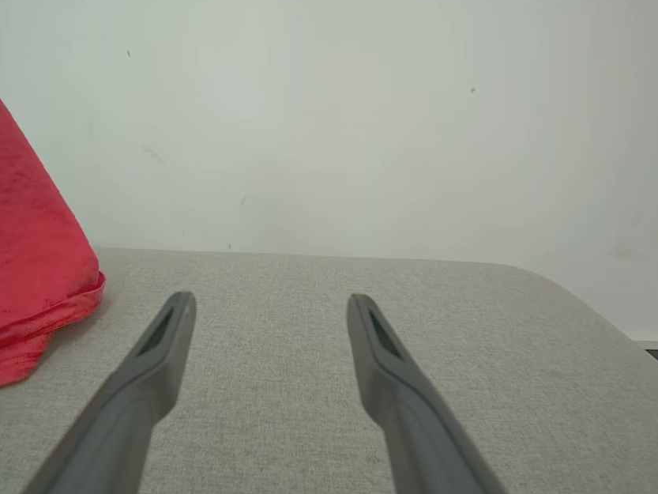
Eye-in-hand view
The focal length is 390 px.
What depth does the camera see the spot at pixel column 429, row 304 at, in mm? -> roughly 388 mm
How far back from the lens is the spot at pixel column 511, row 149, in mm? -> roughly 724 mm
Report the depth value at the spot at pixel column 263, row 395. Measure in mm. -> roughly 249 mm
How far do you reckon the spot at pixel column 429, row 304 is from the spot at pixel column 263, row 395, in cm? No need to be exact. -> roughly 20 cm
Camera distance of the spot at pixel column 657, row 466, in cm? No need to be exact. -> roughly 25 cm
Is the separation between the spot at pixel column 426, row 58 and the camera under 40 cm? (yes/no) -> no
